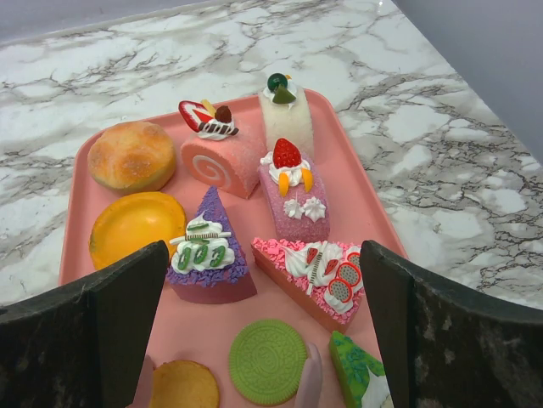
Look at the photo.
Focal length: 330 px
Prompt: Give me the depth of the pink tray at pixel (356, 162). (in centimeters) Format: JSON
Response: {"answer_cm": 24.9}

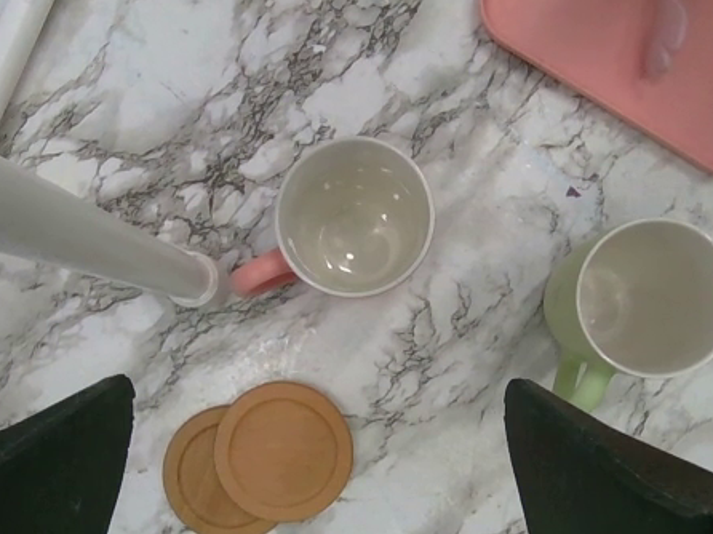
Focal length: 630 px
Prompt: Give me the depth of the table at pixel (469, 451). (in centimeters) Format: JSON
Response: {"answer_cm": 40.6}

